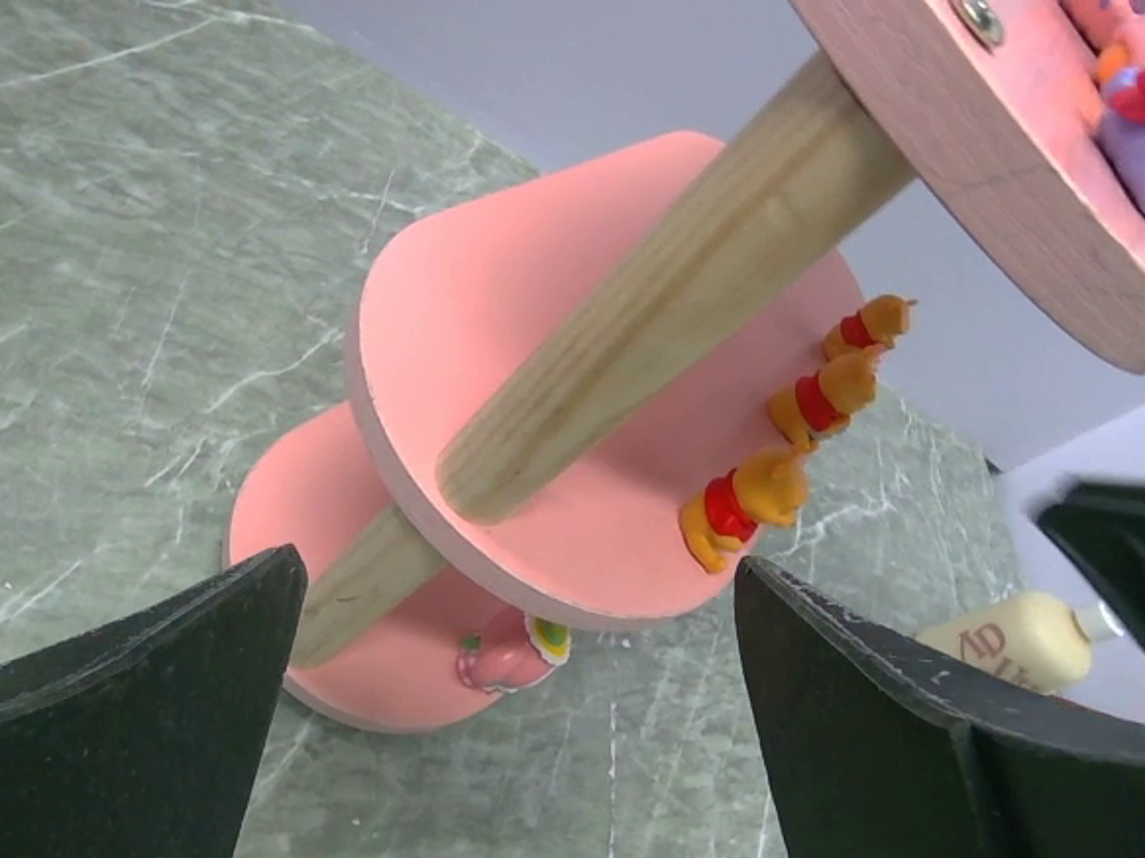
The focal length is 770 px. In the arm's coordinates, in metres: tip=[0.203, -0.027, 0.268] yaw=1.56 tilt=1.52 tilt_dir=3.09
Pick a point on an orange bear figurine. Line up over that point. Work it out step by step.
Orange bear figurine: pixel (768, 489)
Where the gripper would land: (193, 809)
Gap right in the picture ≈ 0.112 m
Gap up in the picture ≈ 0.075 m
Picture right, in the arm's axes = (cos(yaw), sin(yaw)) = (cos(1.56), sin(1.56)) = (0.011, 1.000)
Picture up, in the arm's axes = (-sin(yaw), cos(yaw)) = (-1.000, 0.011)
Move = gap right × picture right + gap up × picture up = 0.112 × (0.011, 1.000) + 0.075 × (-1.000, 0.011) = (-0.074, 0.113) m
New position = tip + move = (0.203, -0.027) + (-0.074, 0.113) = (0.129, 0.086) m
Length of the move = √((-0.074)² + 0.113²) = 0.135 m
Lined up already (within 0.02 m)? 0.135 ≥ 0.02, so no
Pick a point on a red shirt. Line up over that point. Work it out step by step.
Red shirt: pixel (725, 511)
Where the gripper would land: (193, 809)
Gap right in the picture ≈ 0.110 m
Gap up in the picture ≈ 0.075 m
Picture right, in the arm's axes = (cos(yaw), sin(yaw)) = (cos(1.56), sin(1.56)) = (0.011, 1.000)
Picture up, in the arm's axes = (-sin(yaw), cos(yaw)) = (-1.000, 0.011)
Move = gap right × picture right + gap up × picture up = 0.110 × (0.011, 1.000) + 0.075 × (-1.000, 0.011) = (-0.074, 0.111) m
New position = tip + move = (0.203, -0.027) + (-0.074, 0.111) = (0.129, 0.084) m
Length of the move = √((-0.074)² + 0.111²) = 0.133 m
Lined up already (within 0.02 m)? 0.133 ≥ 0.02, so no
